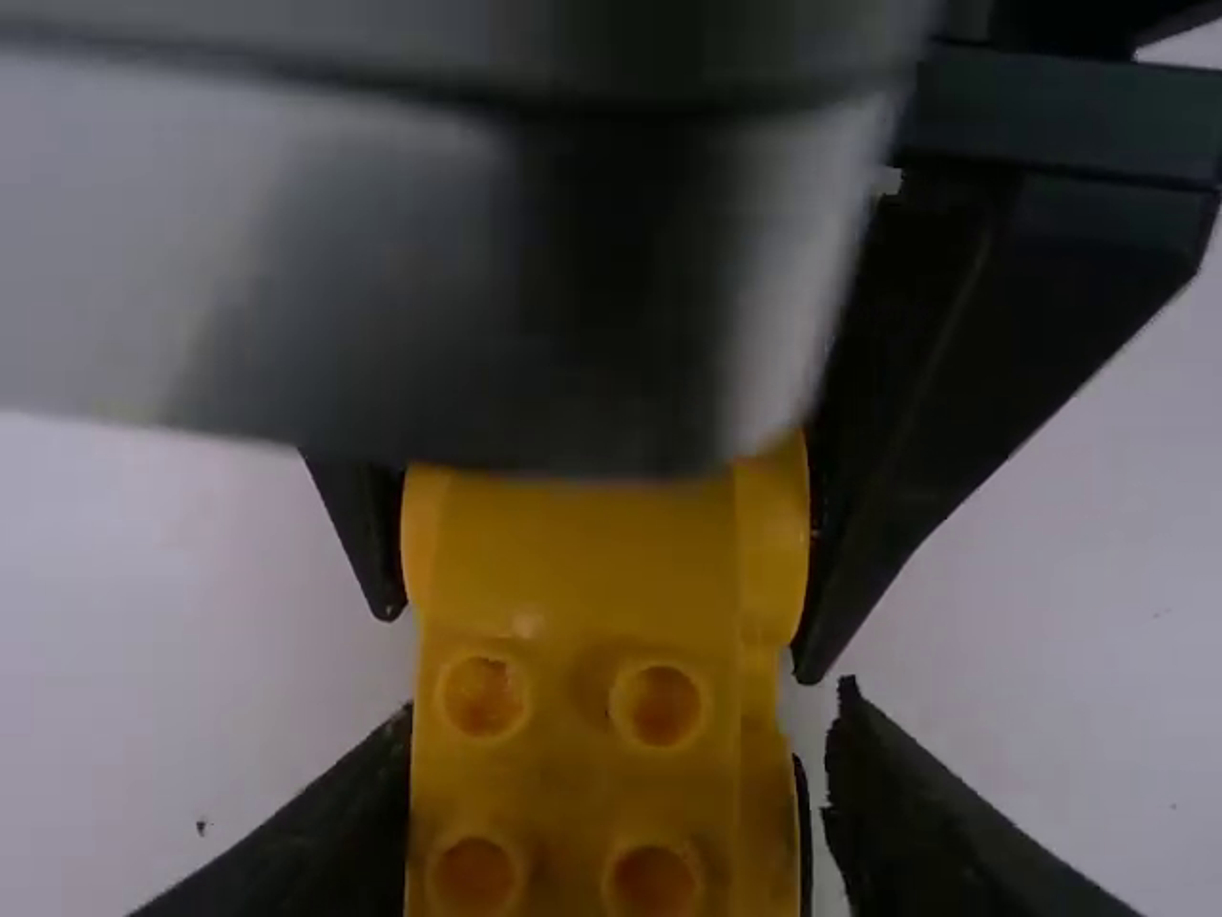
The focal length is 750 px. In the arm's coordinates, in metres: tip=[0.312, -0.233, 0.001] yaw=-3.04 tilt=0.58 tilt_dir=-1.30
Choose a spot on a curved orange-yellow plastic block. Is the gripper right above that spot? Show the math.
Curved orange-yellow plastic block: at (604, 772)
Going straight down, the gripper lands at: (631, 736)
Gap right in the image ~ 0.000 m
Gap up in the image ~ 0.002 m
Image right, in the arm's axes = (cos(yaw), sin(yaw)) = (cos(-3.04), sin(-3.04)) = (-0.995, -0.101)
Image up, in the arm's axes = (-sin(yaw), cos(yaw)) = (0.101, -0.995)
Move = gap right * image right + gap up * image up = 0.000 * (-0.995, -0.101) + 0.002 * (0.101, -0.995) = (0.000, -0.002) m
New position = tip + move = (0.312, -0.233) + (0.000, -0.002) = (0.312, -0.235) m
Distance to move = sqrt(0.000**2 + (-0.002)**2) = 0.002 m
Lined up (within 0.02 m)? 0.002 < 0.02, so yes
